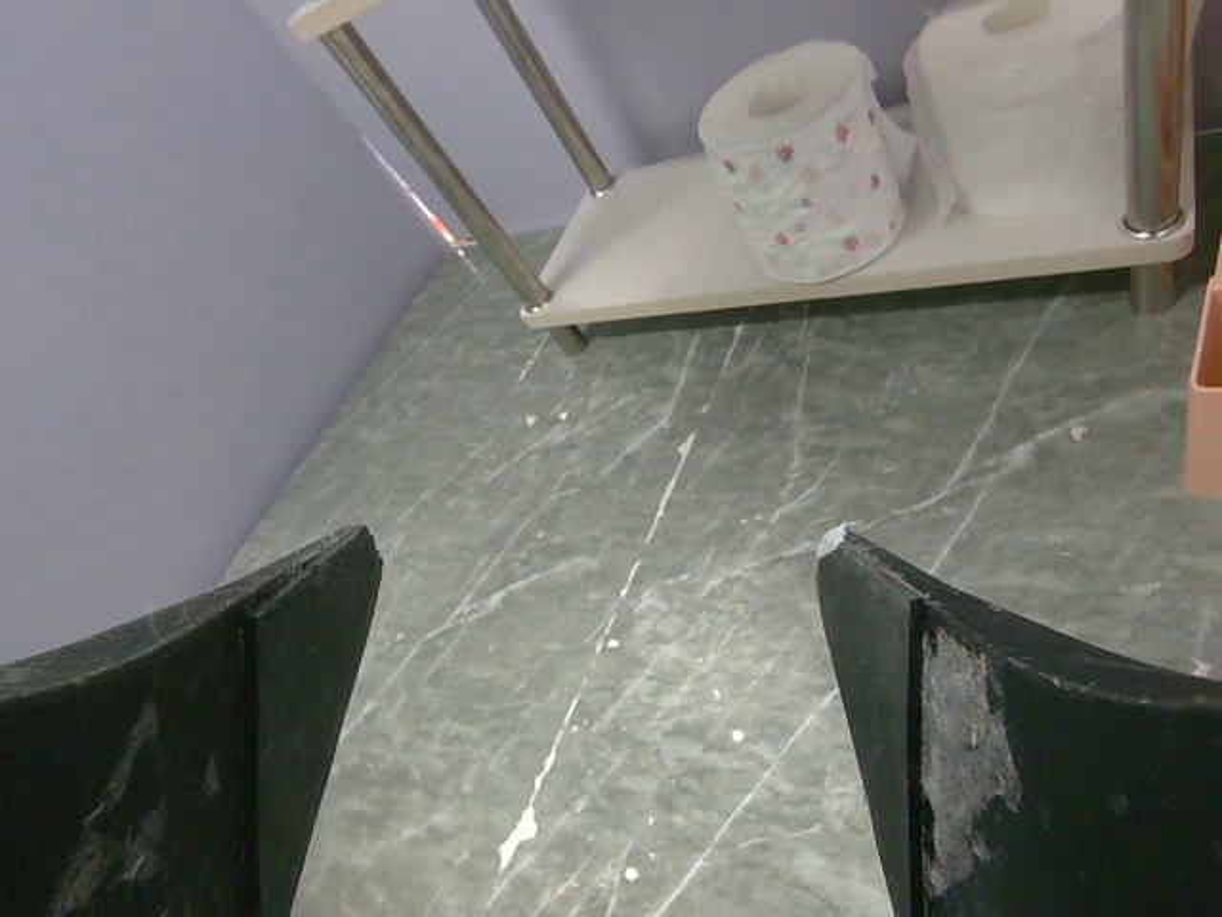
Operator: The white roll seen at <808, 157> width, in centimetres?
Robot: about 11.1 cm
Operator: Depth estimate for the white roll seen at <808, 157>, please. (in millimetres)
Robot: about 448 mm
